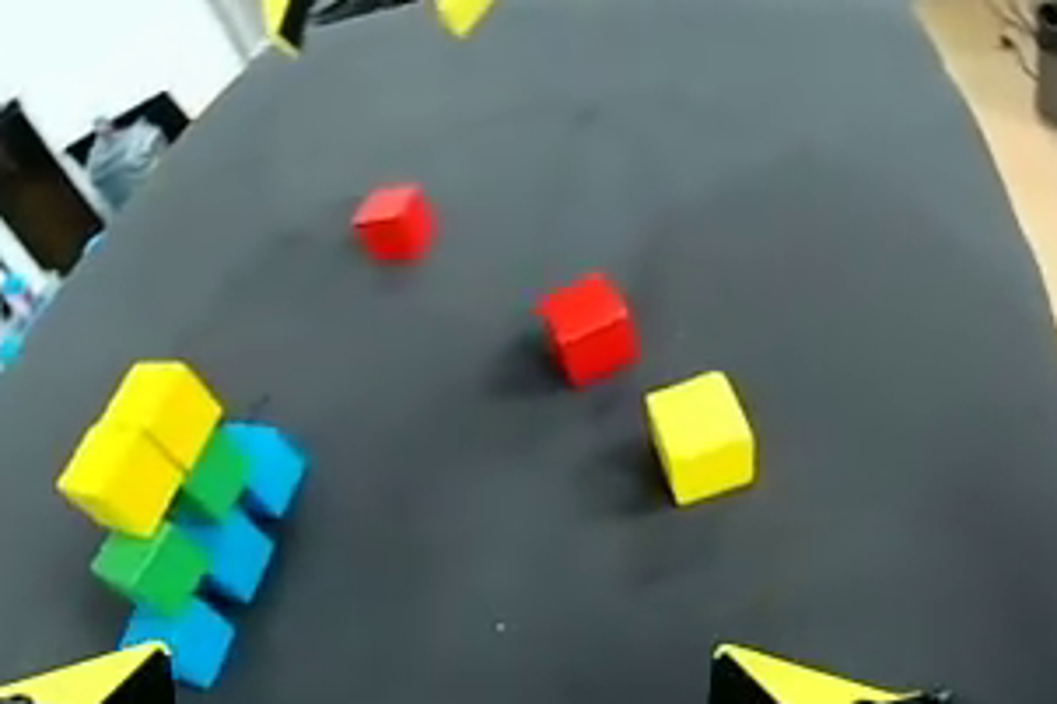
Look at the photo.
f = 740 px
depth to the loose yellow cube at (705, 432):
23.9 cm
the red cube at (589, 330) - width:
3.6 cm
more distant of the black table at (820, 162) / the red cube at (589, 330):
the black table
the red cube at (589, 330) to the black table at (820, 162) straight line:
18.5 cm
